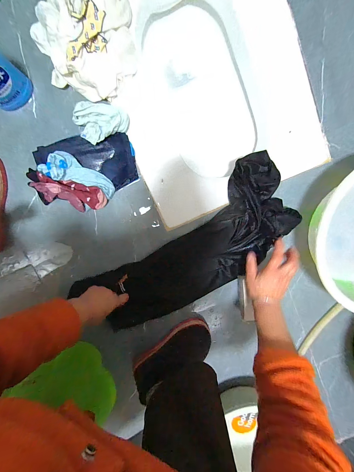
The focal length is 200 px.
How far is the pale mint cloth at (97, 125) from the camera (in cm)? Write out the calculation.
Opposite edges: (72, 119), (129, 119)
Actual size ~ 12.4 cm
Apparent size = 129 - 72 = 57 px
Distance = focal length * actual size / apparent size = 200 * 12.4 / 57 = 43.5 cm
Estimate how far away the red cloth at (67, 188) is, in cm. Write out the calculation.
Opposite edges: (28, 182), (107, 203)
Actual size ~ 18.7 cm
Apparent size = sqrt((107 - 28)**2 + (203 - 182)**2) = 82 px
Distance = focal length * actual size / apparent size = 200 * 18.7 / 82 = 45.6 cm
